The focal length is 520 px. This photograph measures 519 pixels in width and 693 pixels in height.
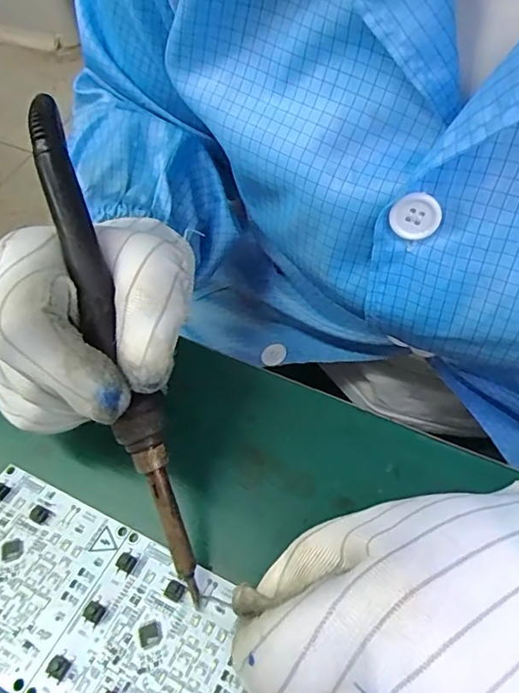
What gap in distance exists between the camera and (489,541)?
0.469ft

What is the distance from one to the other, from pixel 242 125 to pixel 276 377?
119mm

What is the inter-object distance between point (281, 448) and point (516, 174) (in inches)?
5.91

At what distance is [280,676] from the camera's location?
0.456ft

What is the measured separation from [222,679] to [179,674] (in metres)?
0.02

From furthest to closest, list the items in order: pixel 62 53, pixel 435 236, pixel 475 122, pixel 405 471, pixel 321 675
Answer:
pixel 62 53, pixel 405 471, pixel 435 236, pixel 475 122, pixel 321 675

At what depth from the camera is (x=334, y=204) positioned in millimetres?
217

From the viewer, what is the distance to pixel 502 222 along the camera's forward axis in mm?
185

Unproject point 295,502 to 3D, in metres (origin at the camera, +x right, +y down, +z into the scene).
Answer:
(0.016, 0.069, 0.231)

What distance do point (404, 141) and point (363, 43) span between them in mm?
41

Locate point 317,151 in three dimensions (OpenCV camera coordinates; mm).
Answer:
(25, -82, 214)

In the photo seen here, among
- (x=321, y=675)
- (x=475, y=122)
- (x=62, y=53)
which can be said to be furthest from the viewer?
(x=62, y=53)

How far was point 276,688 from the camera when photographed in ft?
0.46

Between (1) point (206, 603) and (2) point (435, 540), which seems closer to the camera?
(2) point (435, 540)

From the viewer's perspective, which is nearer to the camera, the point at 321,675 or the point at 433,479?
the point at 321,675

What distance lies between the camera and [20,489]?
0.798ft

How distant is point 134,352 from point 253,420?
0.282 feet

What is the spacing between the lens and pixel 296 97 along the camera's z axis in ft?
0.71

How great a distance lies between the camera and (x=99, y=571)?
219mm

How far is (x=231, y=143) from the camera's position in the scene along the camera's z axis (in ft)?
0.76

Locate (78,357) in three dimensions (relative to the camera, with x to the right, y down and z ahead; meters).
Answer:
(-0.061, 0.004, 0.177)

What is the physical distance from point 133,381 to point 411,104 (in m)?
0.15

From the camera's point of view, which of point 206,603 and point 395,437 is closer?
point 206,603
